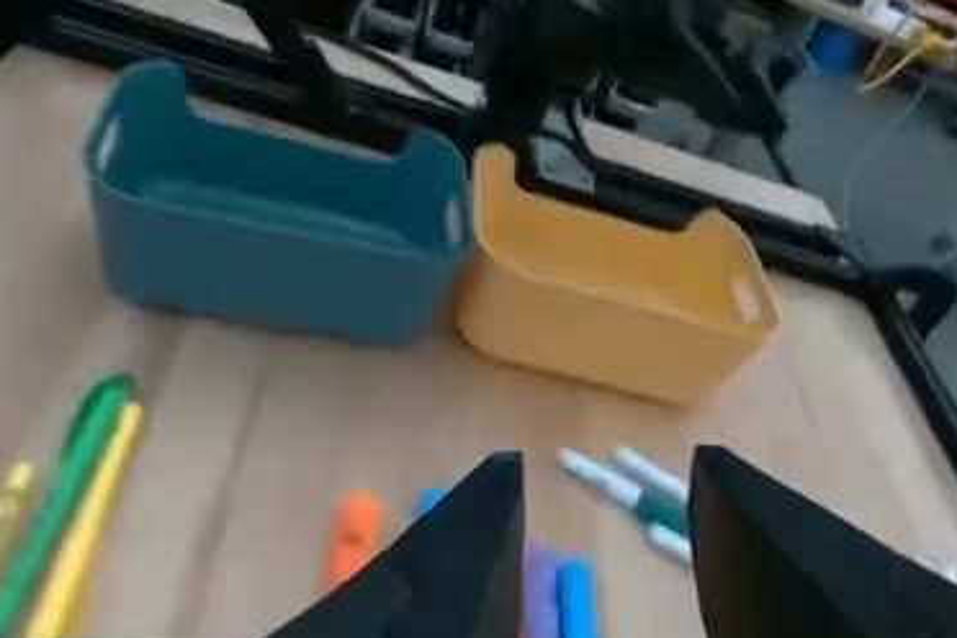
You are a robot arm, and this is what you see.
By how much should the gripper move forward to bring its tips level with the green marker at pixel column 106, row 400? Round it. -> Approx. 26 centimeters.
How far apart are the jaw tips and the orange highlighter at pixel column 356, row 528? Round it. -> 29 centimeters away.
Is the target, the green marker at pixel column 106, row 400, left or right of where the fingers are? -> Left, I think.
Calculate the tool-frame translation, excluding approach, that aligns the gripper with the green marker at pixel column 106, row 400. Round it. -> You'd move 20 centimeters to the left and 11 centimeters down.
